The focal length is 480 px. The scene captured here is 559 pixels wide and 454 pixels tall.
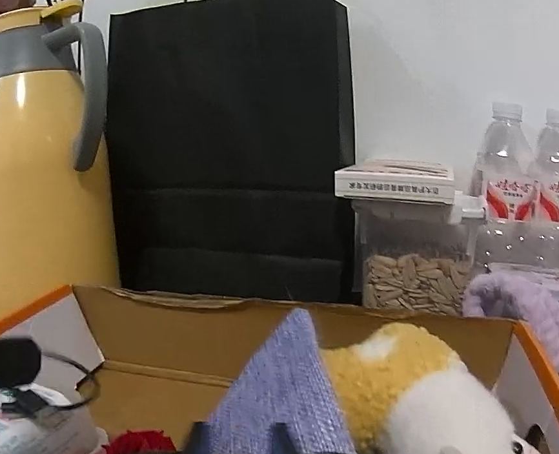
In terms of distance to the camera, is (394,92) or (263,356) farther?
(394,92)

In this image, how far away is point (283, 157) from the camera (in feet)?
1.435

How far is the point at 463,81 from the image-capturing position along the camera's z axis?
0.481 metres

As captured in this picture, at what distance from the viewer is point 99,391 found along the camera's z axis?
31.4cm

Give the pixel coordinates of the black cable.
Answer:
(32, 403)

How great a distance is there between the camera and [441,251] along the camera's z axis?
39.9 cm

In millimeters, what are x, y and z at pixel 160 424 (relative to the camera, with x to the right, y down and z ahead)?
(-75, 123, 277)

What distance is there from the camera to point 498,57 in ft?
1.522

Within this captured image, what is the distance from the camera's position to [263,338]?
31.1 cm

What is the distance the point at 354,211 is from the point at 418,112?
0.167 m

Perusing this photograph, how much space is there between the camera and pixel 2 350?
0.377 ft

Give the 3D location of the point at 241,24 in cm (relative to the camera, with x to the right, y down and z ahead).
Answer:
(-3.2, -19.5, 43.0)

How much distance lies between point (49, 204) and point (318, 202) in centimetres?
23.1

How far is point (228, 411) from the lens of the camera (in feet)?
0.692

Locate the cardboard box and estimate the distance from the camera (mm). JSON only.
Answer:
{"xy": [543, 371], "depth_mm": 210}

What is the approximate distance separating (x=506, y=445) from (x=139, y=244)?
425 mm

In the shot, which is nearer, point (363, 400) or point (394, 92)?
point (363, 400)

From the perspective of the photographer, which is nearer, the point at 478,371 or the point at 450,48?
the point at 478,371

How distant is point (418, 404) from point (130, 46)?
17.75 inches
